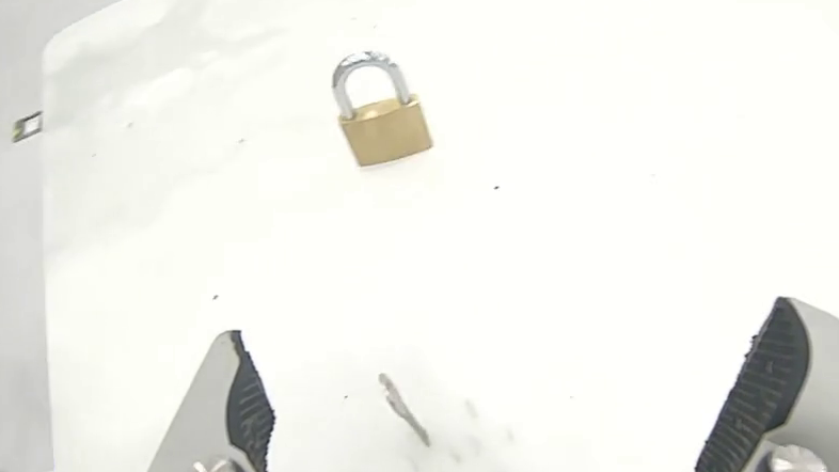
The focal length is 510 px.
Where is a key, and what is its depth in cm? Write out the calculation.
Location: (404, 409)
Endpoints: (378, 375), (427, 446)
Apparent size = √((427 - 378)² + (446 - 375)²) = 86 px
Actual size ≈ 3.6 cm
Distance = focal length · actual size / apparent size = 510 · 3.6 / 86 = 21.3 cm
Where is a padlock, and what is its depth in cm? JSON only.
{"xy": [381, 116], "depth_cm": 27.7}
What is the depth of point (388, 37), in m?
0.365
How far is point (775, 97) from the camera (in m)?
0.271
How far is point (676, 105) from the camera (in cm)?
28.1
